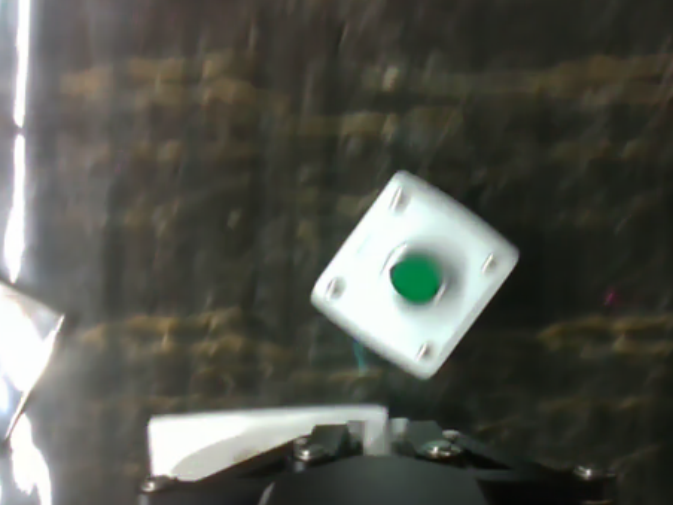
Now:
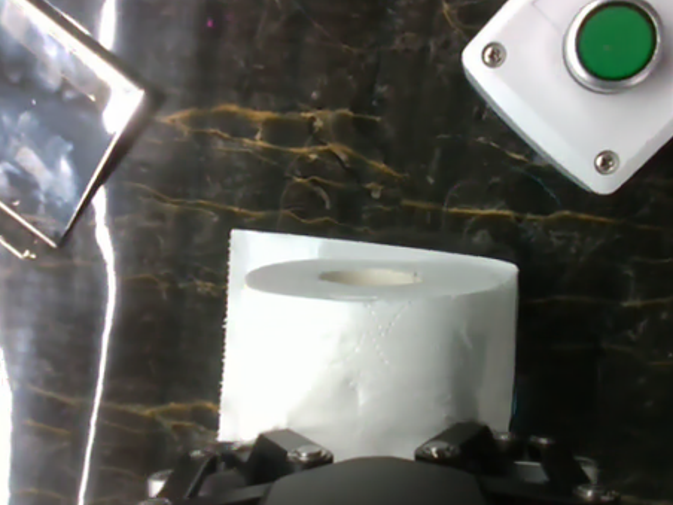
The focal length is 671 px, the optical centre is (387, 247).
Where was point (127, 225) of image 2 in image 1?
[58, 427]
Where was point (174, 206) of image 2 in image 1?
[99, 405]
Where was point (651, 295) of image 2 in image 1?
[491, 421]
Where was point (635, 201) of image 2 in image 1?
[465, 353]
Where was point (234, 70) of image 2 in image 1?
[139, 289]
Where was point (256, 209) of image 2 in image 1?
[171, 396]
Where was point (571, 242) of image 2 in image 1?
[425, 389]
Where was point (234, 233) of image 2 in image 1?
[152, 419]
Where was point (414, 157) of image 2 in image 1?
[295, 339]
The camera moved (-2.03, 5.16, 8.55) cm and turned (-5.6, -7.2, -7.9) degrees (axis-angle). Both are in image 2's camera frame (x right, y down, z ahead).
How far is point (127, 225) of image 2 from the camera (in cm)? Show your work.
Same point in image 1: (58, 427)
Lens distortion: small
Corrected for the turn = (58, 427) rotated by (5.6, 7.2, 7.9) degrees = (146, 313)
Disparity in y = 313 - 225 = 88 px
Pixels from centre = 313 - 247 = 66 px
Depth = (focal length * move down - pixels from centre * move ahead) / disparity = (671 * 5.16 - 66 * 8.55) / 88 = (3462.36 - 564.3) / 88 = 2898.06 / 88 = 32.9 cm
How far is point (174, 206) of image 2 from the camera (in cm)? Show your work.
Same point in image 1: (99, 405)
Lens distortion: small
Corrected for the turn = (99, 405) rotated by (5.6, 7.2, 7.9) degrees = (184, 299)
Disparity in y = 299 - 206 = 93 px
Pixels from centre = 299 - 247 = 52 px
Depth = (focal length * move down - pixels from centre * move ahead) / disparity = (671 * 5.16 - 52 * 8.55) / 93 = (3462.36 - 444.6) / 93 = 3017.76 / 93 = 32.4 cm
